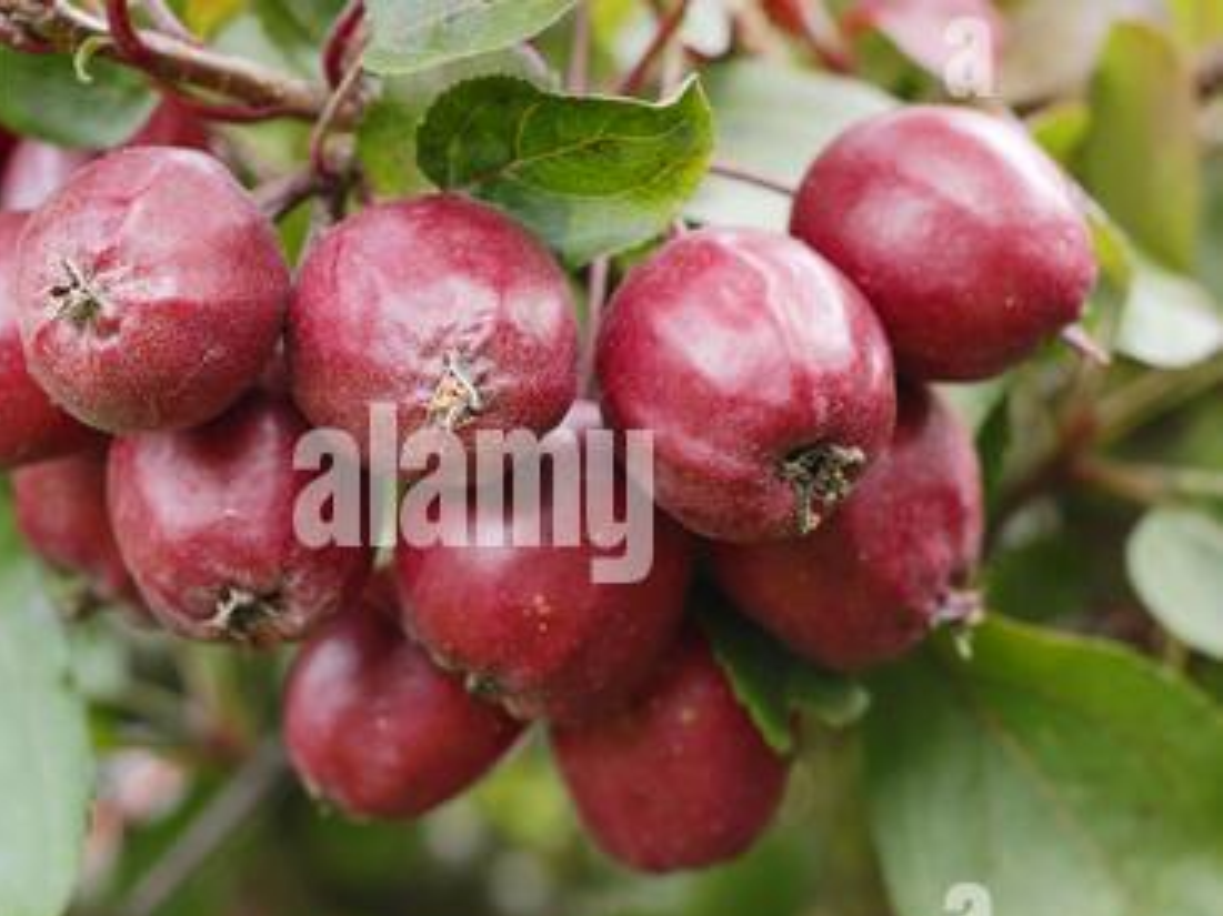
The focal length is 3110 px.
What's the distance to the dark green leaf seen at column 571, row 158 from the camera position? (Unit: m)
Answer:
It's 0.383 m away.
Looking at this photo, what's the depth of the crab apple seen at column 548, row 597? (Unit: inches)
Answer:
Looks like 15.1 in.
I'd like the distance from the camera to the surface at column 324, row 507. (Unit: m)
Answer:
The depth is 0.380 m.
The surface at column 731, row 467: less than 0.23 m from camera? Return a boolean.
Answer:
false
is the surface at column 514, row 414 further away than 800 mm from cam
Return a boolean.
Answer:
false
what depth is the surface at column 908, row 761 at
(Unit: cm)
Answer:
It's about 46.3 cm away.
